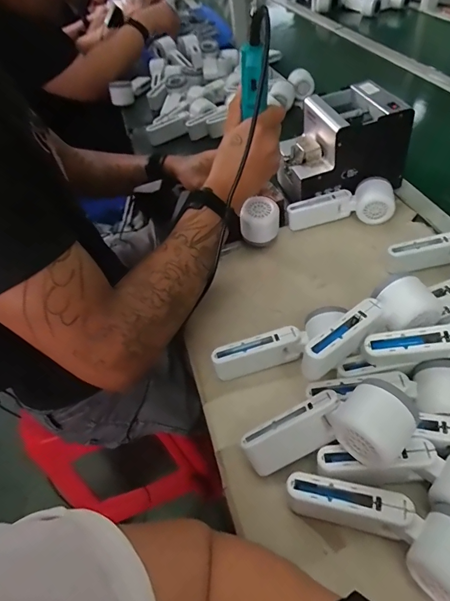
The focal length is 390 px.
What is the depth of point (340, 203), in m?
0.593
